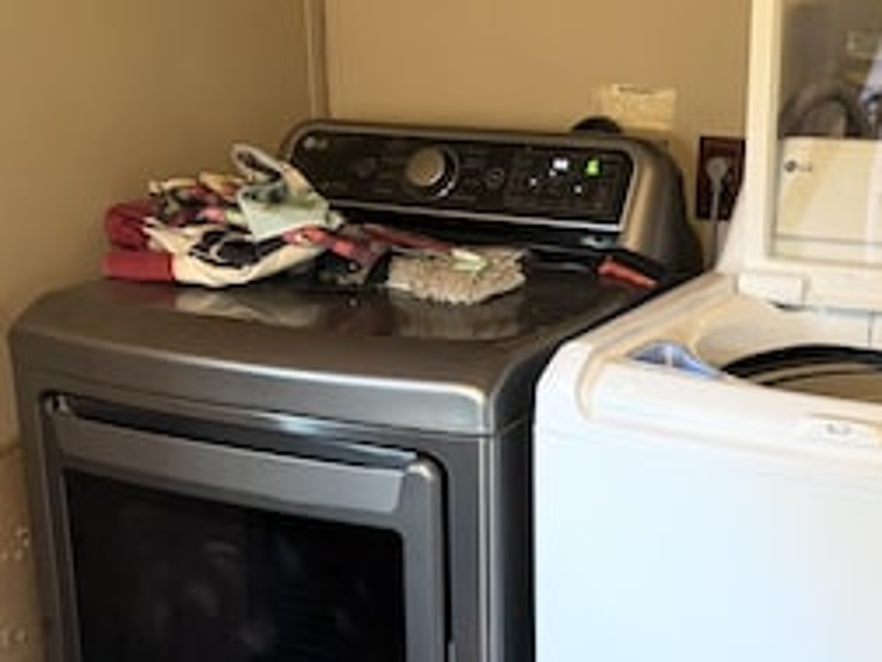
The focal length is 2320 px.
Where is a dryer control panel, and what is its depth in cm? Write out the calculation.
Position in the image: (505, 187)
Edge pixels: (285, 155), (687, 215)
Apparent size = sqrt((687 - 285)**2 + (215 - 155)**2) = 406 px
True size ~ 48.3 cm
Depth = focal length * true size / apparent size = 2320 * 48.3 / 406 = 276.0 cm
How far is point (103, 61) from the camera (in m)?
2.685
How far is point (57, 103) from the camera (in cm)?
262.9
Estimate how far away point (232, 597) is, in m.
2.508
